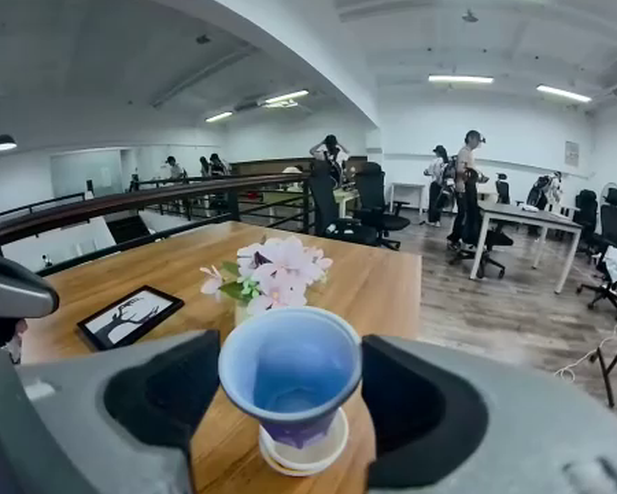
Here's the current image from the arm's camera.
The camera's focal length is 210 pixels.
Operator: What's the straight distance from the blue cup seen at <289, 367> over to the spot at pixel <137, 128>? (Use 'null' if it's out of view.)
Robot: 688 cm
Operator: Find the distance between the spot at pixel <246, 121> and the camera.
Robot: 568 cm
